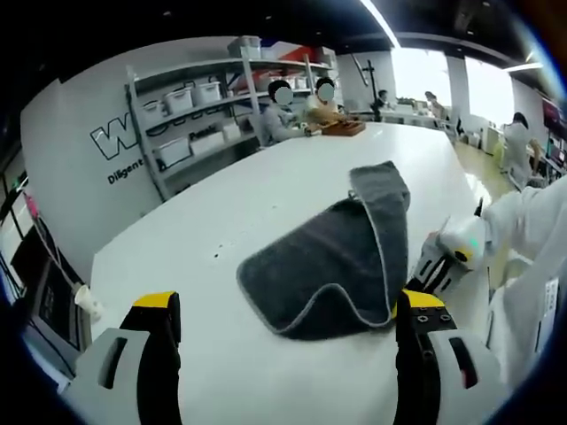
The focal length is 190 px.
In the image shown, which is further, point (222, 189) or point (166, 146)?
point (166, 146)

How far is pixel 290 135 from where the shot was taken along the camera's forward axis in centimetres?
143.3

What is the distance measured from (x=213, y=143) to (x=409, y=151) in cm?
218.2

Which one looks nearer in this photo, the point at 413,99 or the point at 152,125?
the point at 152,125

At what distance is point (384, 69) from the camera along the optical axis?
3.909m

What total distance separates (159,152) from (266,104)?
2.138m

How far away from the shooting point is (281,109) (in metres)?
1.569

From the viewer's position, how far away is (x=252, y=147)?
3.058 m

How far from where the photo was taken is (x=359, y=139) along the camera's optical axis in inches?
42.40

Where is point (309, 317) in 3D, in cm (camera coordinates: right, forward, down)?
(3.5, 25.7, 16.2)

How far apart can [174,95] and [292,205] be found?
1.867 metres

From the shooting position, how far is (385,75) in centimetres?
399.8

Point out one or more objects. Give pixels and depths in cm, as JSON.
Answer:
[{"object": "broad white table", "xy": [204, 222], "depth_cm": 56.5}]

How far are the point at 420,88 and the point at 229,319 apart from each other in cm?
636.3

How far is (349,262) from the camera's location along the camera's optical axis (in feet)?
1.090

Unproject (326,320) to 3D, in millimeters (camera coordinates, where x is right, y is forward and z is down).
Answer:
(60, 247, 163)

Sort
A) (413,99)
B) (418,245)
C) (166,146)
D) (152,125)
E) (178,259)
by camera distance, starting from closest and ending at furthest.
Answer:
(418,245)
(178,259)
(152,125)
(166,146)
(413,99)

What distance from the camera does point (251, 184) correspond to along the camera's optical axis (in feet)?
2.437
